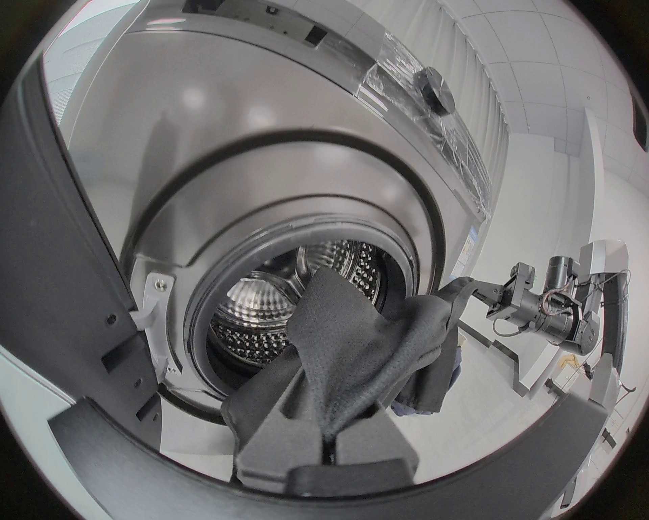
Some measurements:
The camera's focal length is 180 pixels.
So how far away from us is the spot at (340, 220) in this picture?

roughly 15.4 centimeters

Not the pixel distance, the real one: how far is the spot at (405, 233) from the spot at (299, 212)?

roughly 14.3 centimeters

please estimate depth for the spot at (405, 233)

roughly 21.1 centimeters

